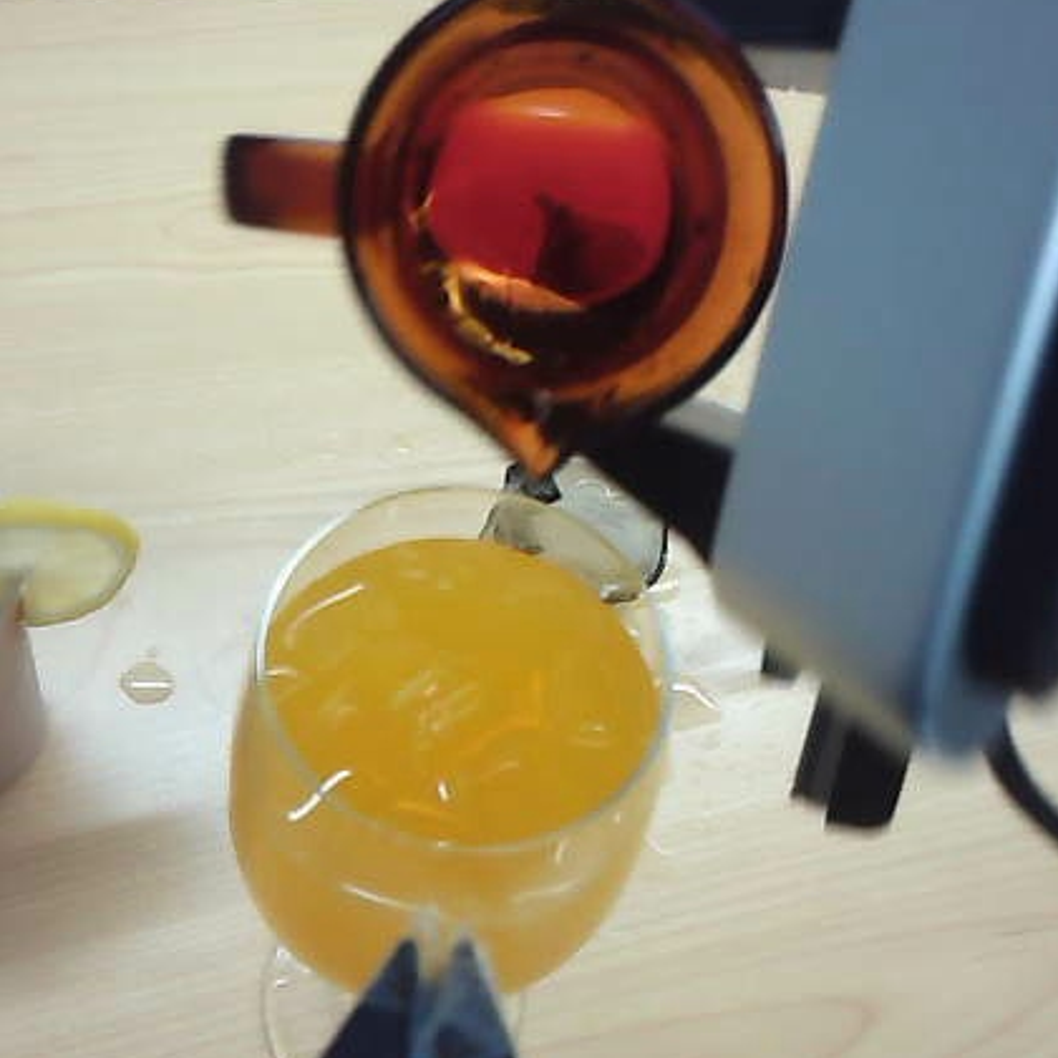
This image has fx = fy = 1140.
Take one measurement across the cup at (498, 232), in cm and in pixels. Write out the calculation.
True size ≈ 5.8 cm
Edge pixels: (391, 352), (697, 11)
Size in the image = √((697 − 391)² + (352 − 11)²) = 458 px
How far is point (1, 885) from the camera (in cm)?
33.6
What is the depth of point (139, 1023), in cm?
32.0
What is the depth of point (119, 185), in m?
0.52
